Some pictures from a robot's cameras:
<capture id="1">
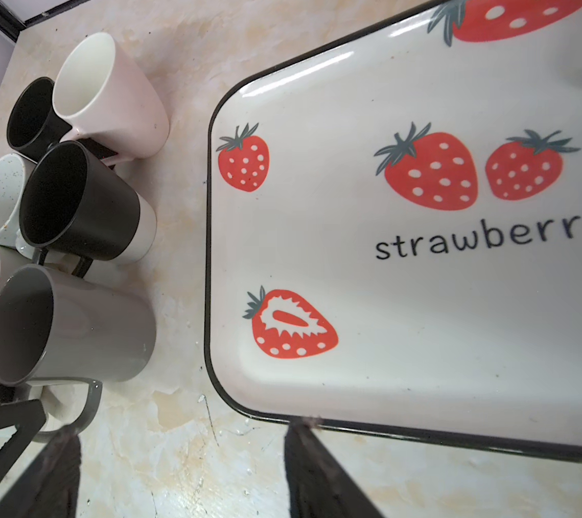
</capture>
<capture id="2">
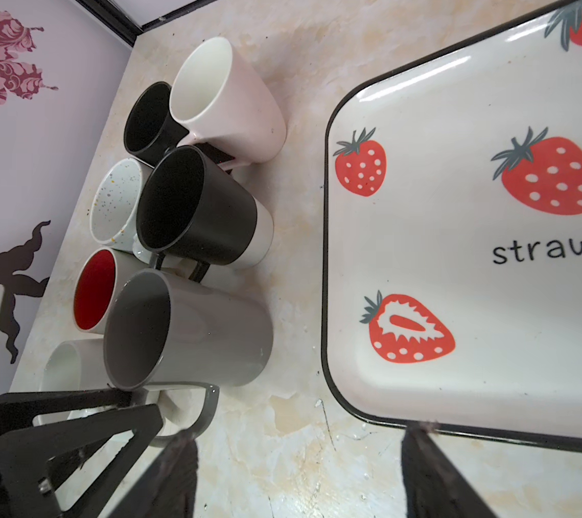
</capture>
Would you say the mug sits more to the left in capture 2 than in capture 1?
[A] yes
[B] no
B
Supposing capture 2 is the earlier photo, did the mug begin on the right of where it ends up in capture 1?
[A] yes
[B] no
A
